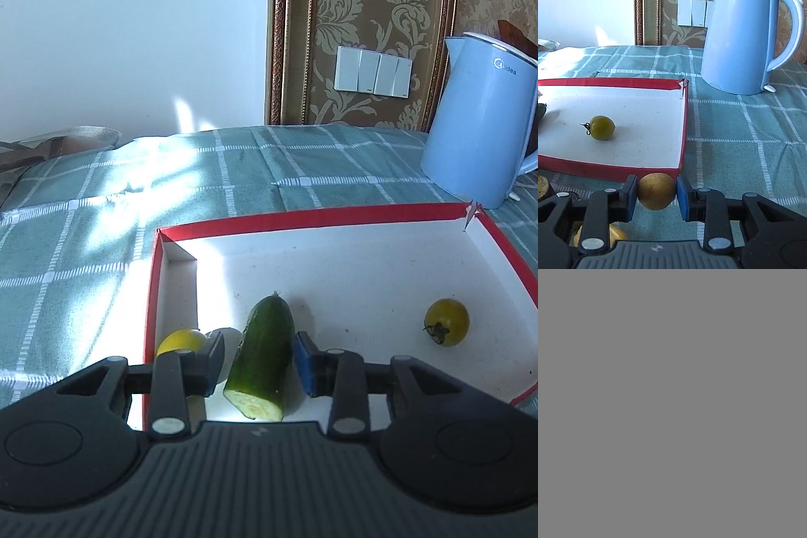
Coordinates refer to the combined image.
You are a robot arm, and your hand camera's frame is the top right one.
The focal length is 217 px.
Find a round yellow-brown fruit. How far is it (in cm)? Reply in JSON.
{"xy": [656, 190], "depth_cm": 12.3}
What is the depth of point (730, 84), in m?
0.401
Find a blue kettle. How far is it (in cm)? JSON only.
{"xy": [742, 34], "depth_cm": 34.7}
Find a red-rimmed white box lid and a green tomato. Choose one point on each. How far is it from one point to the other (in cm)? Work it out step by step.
Red-rimmed white box lid: pixel (612, 82), depth ≈ 37.2 cm
Green tomato: pixel (602, 127), depth ≈ 28.1 cm
Offset across the image ≈ 8.1 cm
Depth offset = 37.2 − 28.1 = 9.1 cm
Distance = √(offset across the image² + depth offset²) = √(8.1² + 9.1²) = 12.2 cm
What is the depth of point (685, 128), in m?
0.268
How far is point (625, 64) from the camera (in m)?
0.497
